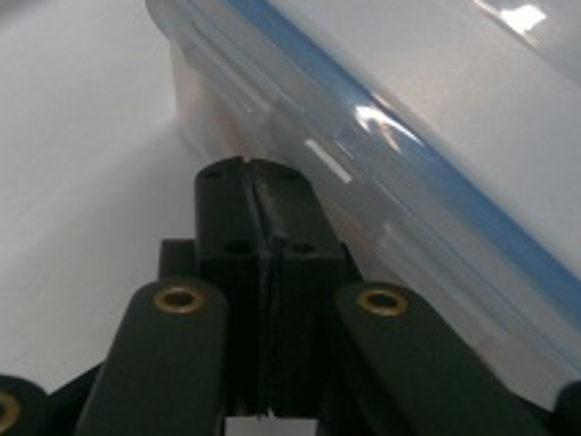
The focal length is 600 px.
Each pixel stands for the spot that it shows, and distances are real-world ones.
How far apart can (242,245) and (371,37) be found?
10.8cm

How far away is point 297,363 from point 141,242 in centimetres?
6.7

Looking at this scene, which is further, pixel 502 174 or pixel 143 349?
pixel 502 174

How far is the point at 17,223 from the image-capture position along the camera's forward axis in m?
0.137

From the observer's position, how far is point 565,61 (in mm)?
181

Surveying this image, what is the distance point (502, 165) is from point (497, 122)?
13 millimetres

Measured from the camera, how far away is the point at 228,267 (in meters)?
0.083

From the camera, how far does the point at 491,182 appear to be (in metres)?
0.159

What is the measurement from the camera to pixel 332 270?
8.4 centimetres

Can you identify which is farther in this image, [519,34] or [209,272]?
[519,34]

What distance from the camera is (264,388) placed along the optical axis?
8.5 cm

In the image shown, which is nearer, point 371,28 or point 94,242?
point 94,242

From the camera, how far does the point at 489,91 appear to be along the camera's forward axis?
0.564 ft

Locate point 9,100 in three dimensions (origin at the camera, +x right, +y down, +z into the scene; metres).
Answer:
(-0.076, -0.032, 0.152)

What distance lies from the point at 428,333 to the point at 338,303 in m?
0.011

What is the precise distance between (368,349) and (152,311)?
0.027 m

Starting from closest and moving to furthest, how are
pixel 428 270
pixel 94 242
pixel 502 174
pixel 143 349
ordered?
pixel 143 349 → pixel 428 270 → pixel 94 242 → pixel 502 174

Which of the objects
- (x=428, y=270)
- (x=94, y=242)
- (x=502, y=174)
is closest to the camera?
(x=428, y=270)

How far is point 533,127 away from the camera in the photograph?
168 millimetres

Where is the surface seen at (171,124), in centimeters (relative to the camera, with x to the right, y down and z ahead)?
(-3.2, -2.5, 15.5)

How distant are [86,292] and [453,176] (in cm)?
8.6

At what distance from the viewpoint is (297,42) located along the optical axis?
9.1cm

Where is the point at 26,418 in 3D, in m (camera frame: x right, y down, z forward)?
(-0.027, 0.020, 0.057)
